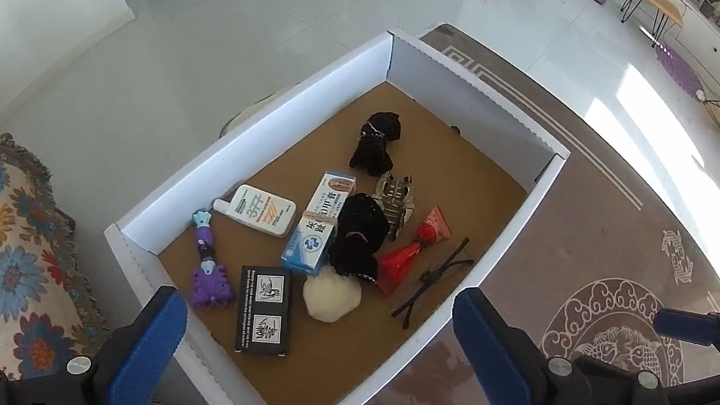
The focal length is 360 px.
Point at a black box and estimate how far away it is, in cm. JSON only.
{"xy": [262, 331], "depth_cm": 36.9}
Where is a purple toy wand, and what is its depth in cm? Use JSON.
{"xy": [210, 284], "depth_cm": 41.4}
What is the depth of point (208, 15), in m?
1.564
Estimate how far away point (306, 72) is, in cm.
130.3
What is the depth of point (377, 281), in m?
0.403
